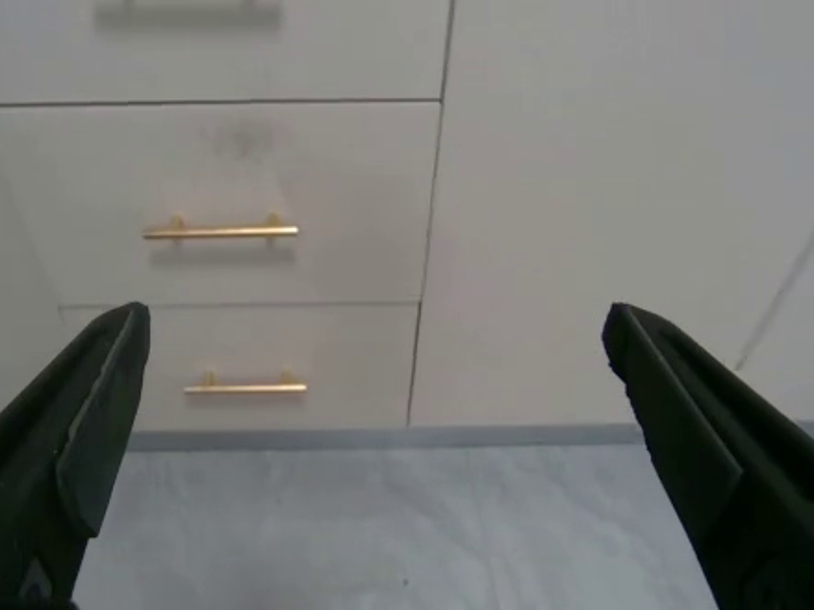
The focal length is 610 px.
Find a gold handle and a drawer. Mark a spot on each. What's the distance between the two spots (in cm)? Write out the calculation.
Gold handle: pixel (177, 232), depth ≈ 56.7 cm
Drawer: pixel (114, 167), depth ≈ 53.8 cm
Offset in the image plane ≈ 7.2 cm
Depth offset = 56.7 − 53.8 = 2.9 cm
Total distance = √(offset in the image plane² + depth offset²) = √(7.2² + 2.9²) = 7.8 cm
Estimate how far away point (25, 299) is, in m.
0.63
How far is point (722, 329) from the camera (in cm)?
67.7
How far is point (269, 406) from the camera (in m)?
0.74
